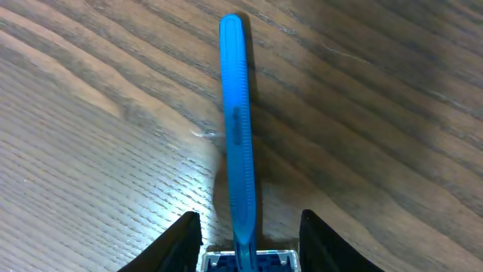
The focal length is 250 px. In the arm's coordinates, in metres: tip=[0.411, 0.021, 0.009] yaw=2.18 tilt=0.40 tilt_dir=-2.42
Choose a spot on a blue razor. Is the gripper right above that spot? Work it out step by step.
Blue razor: pixel (237, 129)
Spot straight below the gripper: (241, 222)
Gap right in the picture ≈ -0.001 m
Gap up in the picture ≈ 0.036 m
Picture right, in the arm's axes = (cos(yaw), sin(yaw)) = (cos(2.18), sin(2.18)) = (-0.572, 0.820)
Picture up, in the arm's axes = (-sin(yaw), cos(yaw)) = (-0.820, -0.572)
Move = gap right · picture right + gap up · picture up = -0.001 · (-0.572, 0.820) + 0.036 · (-0.820, -0.572) = (-0.029, -0.021) m
Goal = tip + move = (0.411, 0.021) + (-0.029, -0.021) = (0.382, 0.000) m
Length of the move = √((-0.029)² + (-0.021)²) = 0.036 m
Lined up (within 0.02 m)? 0.036 ≥ 0.02, so no
